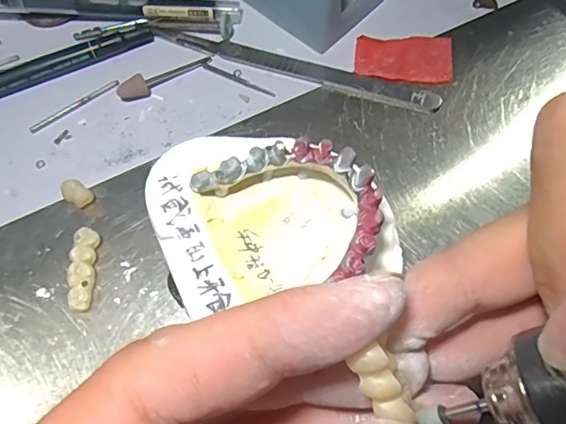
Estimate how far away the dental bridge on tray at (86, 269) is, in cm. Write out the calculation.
Edges: (87, 227), (77, 312)
Physical size ≈ 3.2 cm
Size in the image = √((87 - 77)² + (312 - 227)²) = 86 px
Focal length ≈ 500 px
Depth = focal length · physical size / size in the image = 500 · 3.2 / 86 = 18.6 cm
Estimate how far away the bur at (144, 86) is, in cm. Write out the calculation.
Edges: (120, 84), (205, 64)
Physical size ≈ 4.0 cm
Size in the image = √((205 - 120)² + (84 - 64)²) = 87 px
Depth = focal length · physical size / size in the image = 500 · 4.0 / 87 = 23.0 cm
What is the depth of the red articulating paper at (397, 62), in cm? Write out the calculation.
Edges: (354, 59), (452, 61)
Physical size ≈ 4.4 cm
Size in the image = √((452 - 354)² + (61 - 59)²) = 98 px
Depth = focal length · physical size / size in the image = 500 · 4.4 / 98 = 22.4 cm
